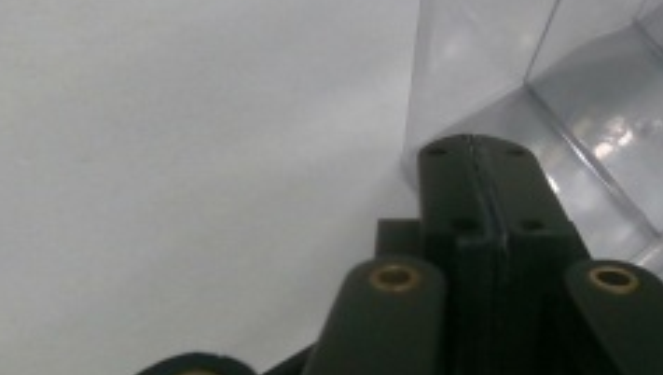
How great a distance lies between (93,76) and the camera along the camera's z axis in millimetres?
163

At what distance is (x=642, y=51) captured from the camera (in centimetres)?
16.0

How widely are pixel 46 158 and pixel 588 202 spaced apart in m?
0.128

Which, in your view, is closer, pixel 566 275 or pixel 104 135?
pixel 566 275

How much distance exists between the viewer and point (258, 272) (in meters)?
0.137

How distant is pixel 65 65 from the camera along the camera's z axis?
0.165m

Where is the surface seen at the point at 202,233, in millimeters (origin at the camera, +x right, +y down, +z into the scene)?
(-28, 11, 142)

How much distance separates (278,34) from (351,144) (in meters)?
0.038

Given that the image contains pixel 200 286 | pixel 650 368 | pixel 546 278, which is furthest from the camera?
pixel 200 286

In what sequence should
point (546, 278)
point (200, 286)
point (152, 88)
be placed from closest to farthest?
point (546, 278), point (200, 286), point (152, 88)

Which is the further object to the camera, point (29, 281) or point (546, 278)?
point (29, 281)

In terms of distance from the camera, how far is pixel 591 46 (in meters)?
0.162

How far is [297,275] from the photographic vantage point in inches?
5.37

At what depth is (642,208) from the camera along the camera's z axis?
14.0 cm

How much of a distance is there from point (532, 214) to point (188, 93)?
0.100 m

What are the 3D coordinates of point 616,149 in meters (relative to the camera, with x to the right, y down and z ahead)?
(0.073, -0.010, 0.147)

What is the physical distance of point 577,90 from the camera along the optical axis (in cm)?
15.6

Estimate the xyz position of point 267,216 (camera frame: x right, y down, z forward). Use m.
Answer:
(-0.014, 0.007, 0.143)

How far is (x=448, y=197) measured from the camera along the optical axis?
0.321ft

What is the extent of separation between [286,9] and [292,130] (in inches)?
1.50

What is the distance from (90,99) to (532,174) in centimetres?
11.0

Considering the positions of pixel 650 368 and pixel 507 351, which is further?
pixel 507 351

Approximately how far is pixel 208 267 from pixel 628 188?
0.102 m
